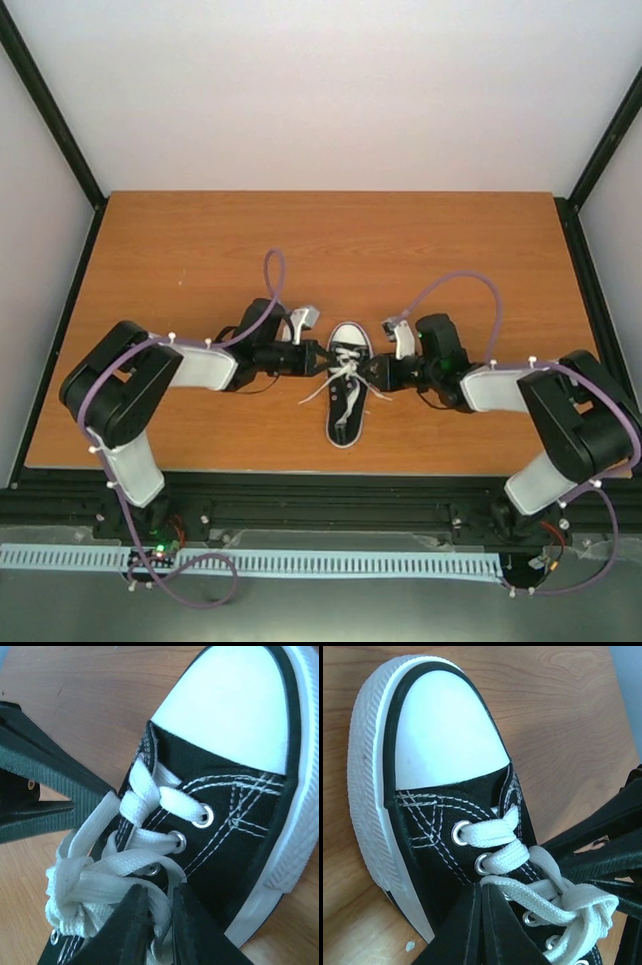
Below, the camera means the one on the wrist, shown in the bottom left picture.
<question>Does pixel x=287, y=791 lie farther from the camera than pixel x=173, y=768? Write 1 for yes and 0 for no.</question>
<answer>0</answer>
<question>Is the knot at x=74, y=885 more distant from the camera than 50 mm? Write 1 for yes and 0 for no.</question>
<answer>1</answer>
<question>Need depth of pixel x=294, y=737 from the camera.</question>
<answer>85 mm</answer>
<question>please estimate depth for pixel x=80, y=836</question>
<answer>105 mm</answer>
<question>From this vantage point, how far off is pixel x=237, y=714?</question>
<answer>94 mm</answer>
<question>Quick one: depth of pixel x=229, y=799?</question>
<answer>91 mm</answer>
